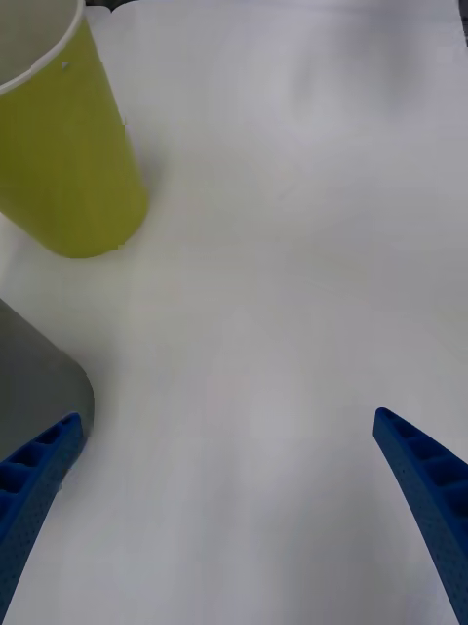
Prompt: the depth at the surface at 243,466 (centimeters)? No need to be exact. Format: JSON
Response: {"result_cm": 36}

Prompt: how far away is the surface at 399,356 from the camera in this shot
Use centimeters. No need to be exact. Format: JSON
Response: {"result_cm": 38}

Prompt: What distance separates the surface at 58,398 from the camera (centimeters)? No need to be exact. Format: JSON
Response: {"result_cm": 33}

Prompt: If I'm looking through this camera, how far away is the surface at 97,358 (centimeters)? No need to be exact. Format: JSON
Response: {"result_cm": 43}

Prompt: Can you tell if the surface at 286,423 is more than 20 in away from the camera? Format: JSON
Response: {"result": false}

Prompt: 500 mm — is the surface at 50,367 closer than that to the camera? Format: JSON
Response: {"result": true}

